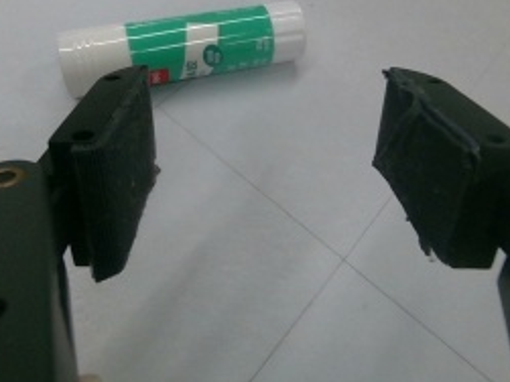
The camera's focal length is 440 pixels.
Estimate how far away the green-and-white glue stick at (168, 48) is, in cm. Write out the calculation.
Physical size ≈ 9.4 cm
Edge pixels: (62, 65), (303, 27)
Apparent size = √((303 − 62)² + (65 − 27)²) = 244 px
Distance from the camera = focal length × physical size / apparent size = 440 × 9.4 / 244 = 17.0 cm
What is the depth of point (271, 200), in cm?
16.0
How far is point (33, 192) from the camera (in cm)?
7.3
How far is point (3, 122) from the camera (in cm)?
17.0
